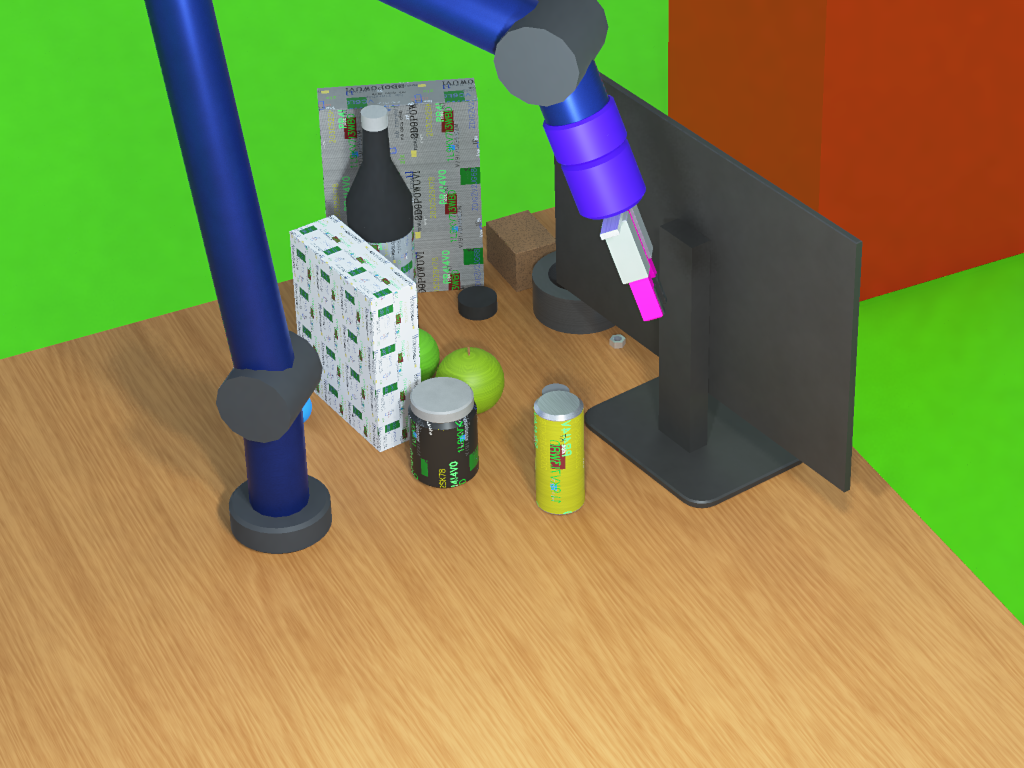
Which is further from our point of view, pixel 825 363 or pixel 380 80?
pixel 380 80

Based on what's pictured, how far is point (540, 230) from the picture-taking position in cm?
370.8

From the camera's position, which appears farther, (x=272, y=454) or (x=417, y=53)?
(x=417, y=53)

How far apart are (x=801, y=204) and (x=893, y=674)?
483 millimetres

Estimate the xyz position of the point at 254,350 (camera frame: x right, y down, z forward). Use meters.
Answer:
(-0.265, -0.034, 3.177)

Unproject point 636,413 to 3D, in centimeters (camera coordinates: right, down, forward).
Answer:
(14.0, 3.3, 347.9)

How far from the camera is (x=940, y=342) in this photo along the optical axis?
194.01 inches

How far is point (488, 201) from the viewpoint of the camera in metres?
5.302

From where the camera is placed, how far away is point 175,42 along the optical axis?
298.5cm

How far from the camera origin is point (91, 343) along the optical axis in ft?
11.925

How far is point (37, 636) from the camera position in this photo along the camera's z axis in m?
3.204

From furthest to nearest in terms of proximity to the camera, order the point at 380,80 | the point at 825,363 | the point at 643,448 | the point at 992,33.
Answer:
the point at 380,80, the point at 992,33, the point at 643,448, the point at 825,363

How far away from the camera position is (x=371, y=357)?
3.377m

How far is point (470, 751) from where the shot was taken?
9.991ft

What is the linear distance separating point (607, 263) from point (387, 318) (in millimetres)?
273

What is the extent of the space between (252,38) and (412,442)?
254.2 cm

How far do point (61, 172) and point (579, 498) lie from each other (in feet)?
7.535
